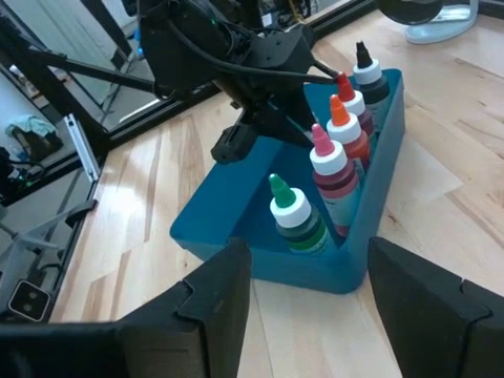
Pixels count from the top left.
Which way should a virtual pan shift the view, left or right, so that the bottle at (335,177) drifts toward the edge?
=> left
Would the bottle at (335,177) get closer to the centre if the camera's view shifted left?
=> no
